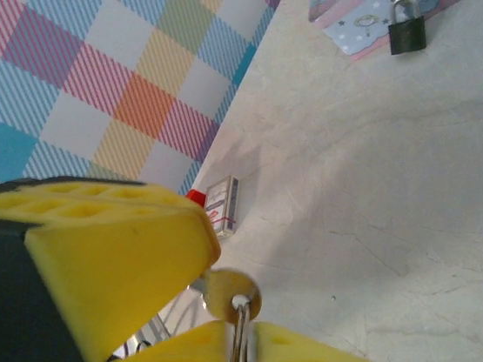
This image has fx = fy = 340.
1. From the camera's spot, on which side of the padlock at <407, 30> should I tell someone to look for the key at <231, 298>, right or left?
left
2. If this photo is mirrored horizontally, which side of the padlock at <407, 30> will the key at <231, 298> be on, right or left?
right
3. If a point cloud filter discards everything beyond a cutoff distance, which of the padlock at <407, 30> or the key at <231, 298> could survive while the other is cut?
the key
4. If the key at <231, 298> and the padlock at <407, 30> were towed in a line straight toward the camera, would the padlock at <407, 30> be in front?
no
